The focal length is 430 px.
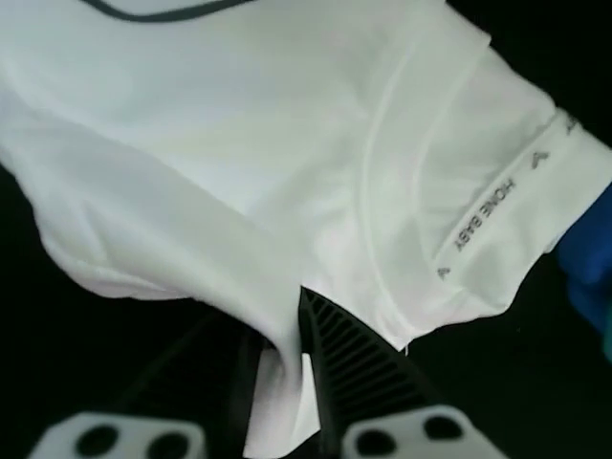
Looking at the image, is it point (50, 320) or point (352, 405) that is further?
point (50, 320)

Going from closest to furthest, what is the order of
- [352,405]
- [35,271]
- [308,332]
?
1. [352,405]
2. [308,332]
3. [35,271]

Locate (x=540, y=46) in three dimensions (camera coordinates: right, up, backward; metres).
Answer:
(0.070, 0.058, -0.135)

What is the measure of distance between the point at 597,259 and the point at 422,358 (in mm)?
74

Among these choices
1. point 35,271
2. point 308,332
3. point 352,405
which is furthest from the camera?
point 35,271

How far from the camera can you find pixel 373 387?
0.305 ft

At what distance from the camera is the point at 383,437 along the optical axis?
7.9 centimetres

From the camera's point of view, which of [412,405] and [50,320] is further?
[50,320]

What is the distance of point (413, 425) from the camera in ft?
0.264

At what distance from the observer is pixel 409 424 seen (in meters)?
0.081

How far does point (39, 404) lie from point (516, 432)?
8.23 inches

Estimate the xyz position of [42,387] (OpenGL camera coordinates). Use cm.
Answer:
(-11.4, -6.6, -18.0)

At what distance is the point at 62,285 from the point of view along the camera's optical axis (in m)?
0.162

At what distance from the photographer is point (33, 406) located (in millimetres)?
184

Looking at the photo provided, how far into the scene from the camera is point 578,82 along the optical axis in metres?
0.140

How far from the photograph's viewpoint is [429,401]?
88 mm

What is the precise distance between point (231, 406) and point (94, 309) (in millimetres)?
103

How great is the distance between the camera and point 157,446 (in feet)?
0.246

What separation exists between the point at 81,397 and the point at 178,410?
12.6 centimetres

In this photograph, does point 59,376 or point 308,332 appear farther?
point 59,376

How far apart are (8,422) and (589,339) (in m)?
0.250

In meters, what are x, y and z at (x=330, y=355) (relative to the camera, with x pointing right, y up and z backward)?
(0.003, -0.030, -0.103)

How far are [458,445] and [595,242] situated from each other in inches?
3.96
